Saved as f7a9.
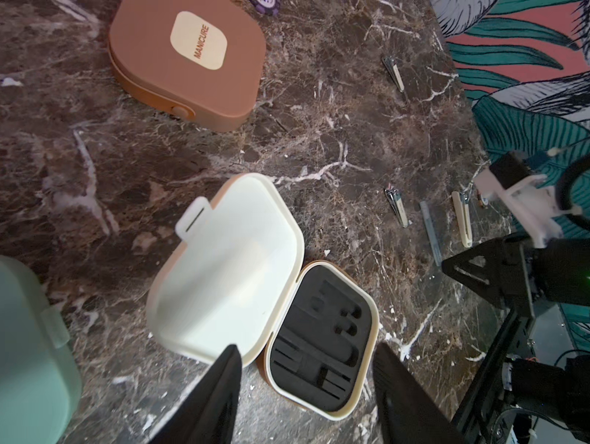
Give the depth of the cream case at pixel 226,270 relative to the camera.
about 159 millimetres
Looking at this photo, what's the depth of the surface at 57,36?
about 179 millimetres
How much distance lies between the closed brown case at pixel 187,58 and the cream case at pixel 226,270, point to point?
about 156 millimetres
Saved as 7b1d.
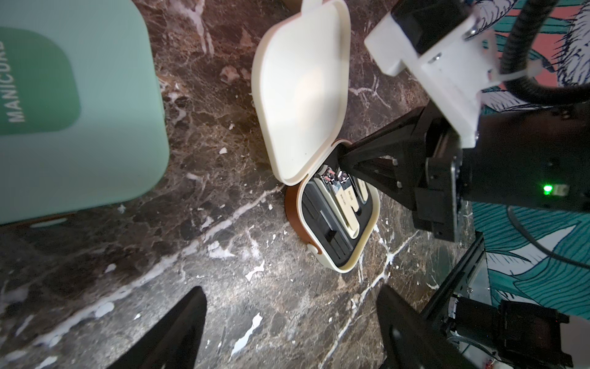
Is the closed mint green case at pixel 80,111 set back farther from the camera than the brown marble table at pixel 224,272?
no
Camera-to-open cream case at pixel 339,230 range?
about 209 millimetres
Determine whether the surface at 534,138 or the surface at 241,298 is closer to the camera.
the surface at 534,138
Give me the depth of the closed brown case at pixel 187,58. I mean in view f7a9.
about 193 millimetres
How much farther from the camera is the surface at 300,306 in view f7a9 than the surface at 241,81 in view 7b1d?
51 millimetres
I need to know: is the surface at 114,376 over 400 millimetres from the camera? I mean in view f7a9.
no
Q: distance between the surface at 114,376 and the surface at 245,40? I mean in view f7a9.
about 260 millimetres
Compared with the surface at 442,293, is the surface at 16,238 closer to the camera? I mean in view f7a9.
yes
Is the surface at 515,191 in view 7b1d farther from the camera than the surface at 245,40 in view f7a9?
no
